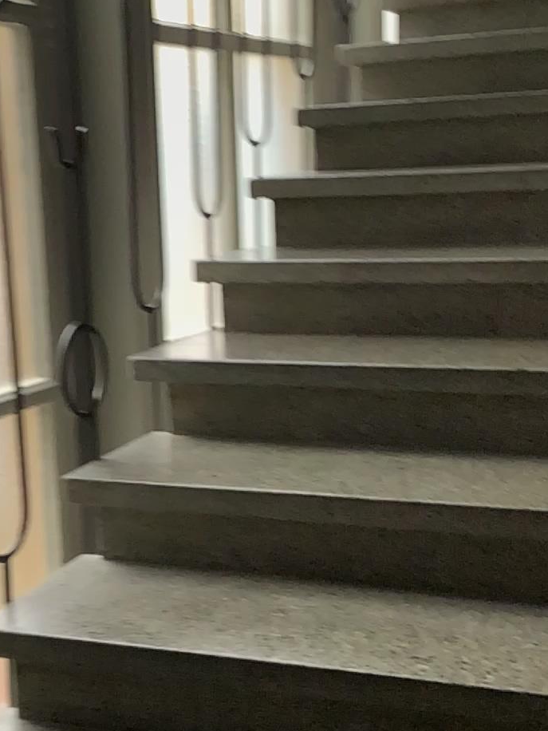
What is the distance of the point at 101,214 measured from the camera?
2990 millimetres

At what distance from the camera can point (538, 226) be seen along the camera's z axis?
2848 mm

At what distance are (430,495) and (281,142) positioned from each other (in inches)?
63.6

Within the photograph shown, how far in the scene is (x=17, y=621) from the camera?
199cm

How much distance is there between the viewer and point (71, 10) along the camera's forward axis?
113 inches

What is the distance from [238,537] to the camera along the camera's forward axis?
2128 mm

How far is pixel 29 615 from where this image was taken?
6.58 feet

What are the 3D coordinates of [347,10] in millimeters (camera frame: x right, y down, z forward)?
(208, -1018, 3714)

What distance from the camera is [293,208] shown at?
315 centimetres

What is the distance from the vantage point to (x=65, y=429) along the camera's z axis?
2.99 meters

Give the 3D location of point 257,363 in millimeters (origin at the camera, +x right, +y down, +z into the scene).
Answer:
(-32, -3, 2432)

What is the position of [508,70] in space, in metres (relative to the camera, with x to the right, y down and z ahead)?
(0.59, -0.74, 3.27)

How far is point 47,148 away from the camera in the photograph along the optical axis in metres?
2.77

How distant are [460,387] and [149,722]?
2.70 feet
